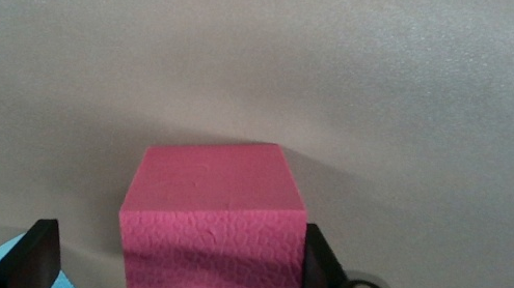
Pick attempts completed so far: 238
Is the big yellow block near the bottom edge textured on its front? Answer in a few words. Yes, but it's red-pink, not yellow.
i need the depth for the red-pink block at (213, 236) Around 5.0 inches.
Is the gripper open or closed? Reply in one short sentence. The gripper is open.
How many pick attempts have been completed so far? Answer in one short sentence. So far, 238 pick attempts have been completed.
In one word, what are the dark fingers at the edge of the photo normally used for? Gripping
Is the red-pink block at (213, 236) positioned to the left or right of the gripper in this frame? Right.
State the up/down offset of the red-pink block at (213, 236) from the gripper's pointing line in the gripper frame. Up by 0.7 inches.
